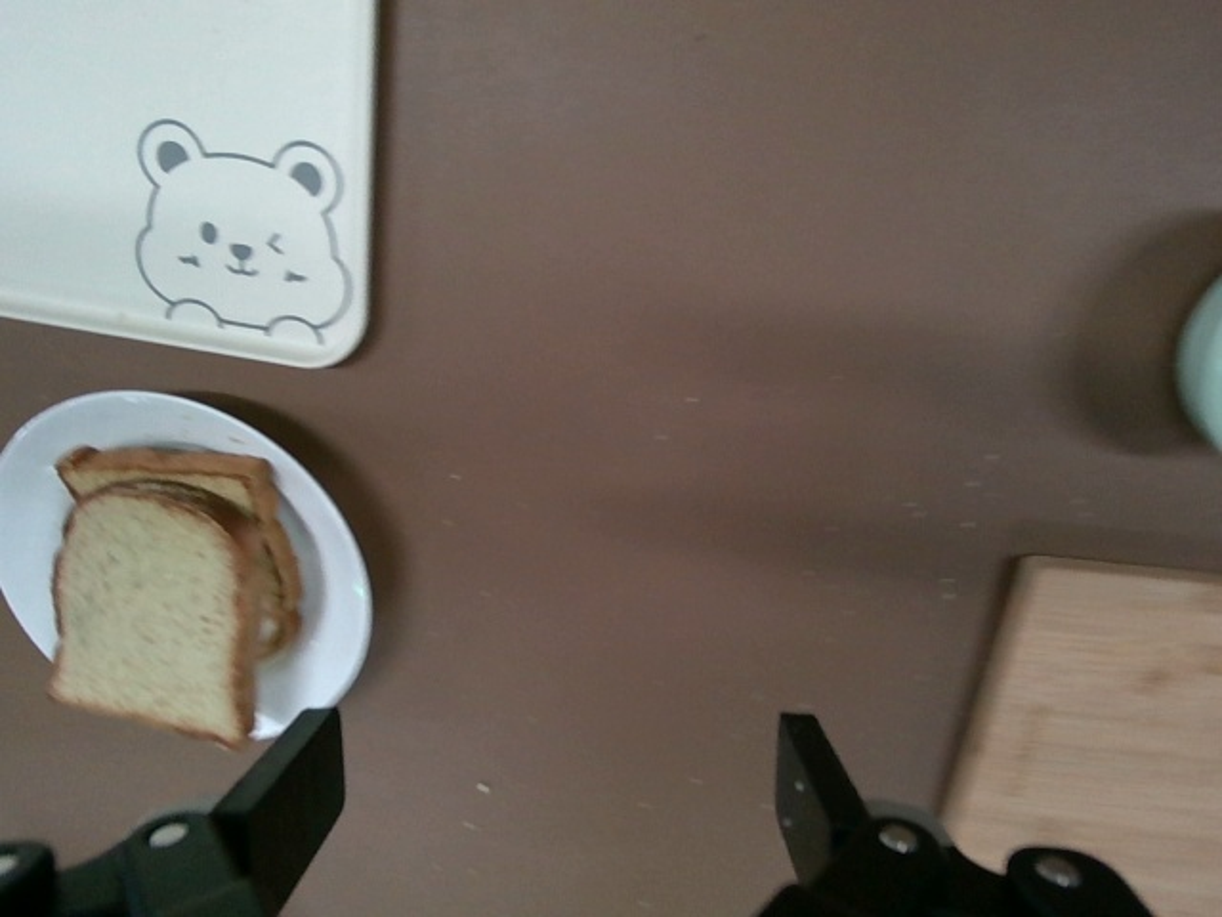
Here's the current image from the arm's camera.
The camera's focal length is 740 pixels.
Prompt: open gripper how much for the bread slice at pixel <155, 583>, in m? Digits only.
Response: 0.110

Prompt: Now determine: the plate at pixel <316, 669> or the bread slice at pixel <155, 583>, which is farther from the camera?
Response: plate

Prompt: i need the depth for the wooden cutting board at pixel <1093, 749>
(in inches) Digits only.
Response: 16.8

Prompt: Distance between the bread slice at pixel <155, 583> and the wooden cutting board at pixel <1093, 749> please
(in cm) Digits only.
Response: 53.4

